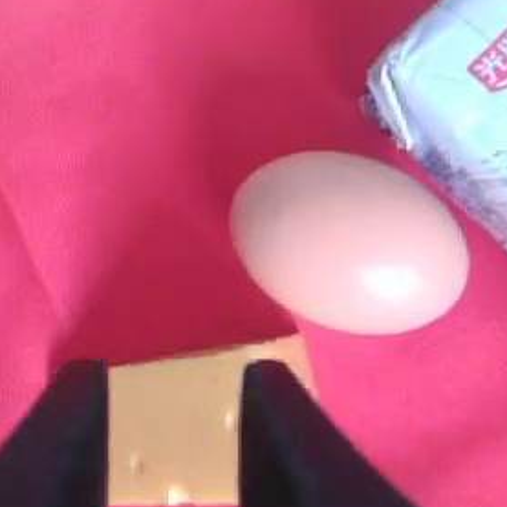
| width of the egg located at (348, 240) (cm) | 5.9 |
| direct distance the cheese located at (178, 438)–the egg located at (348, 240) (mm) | 61 |
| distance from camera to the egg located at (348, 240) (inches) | 8.4 |
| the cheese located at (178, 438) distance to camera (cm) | 21.1 |
